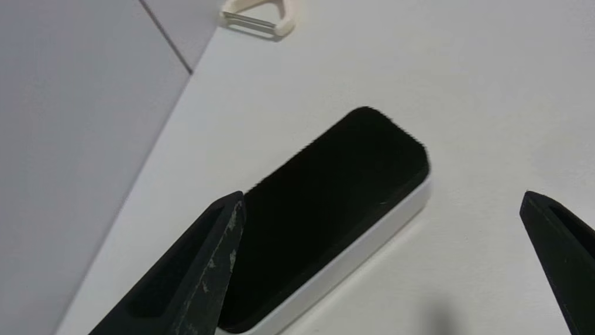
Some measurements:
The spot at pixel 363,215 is three centimetres above the table.
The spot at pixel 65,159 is five centimetres above the table.
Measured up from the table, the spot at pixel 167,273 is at eleven centimetres.
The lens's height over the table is eighteen centimetres.
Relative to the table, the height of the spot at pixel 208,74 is zero centimetres.
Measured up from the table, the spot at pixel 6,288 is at four centimetres.
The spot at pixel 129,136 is two centimetres above the table.
